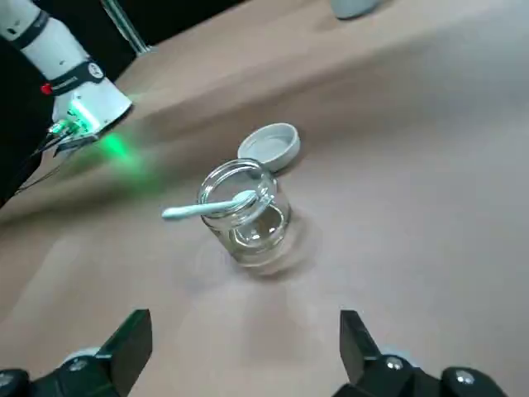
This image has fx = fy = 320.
<question>In gripper-forward terms, how far away is the spoon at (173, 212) from the tips? [metres] Leave out the unit.</question>
<answer>0.106</answer>
<question>Left/right offset of the spoon with respect to the end effector? [metres]</question>
<answer>0.066 to the left</answer>
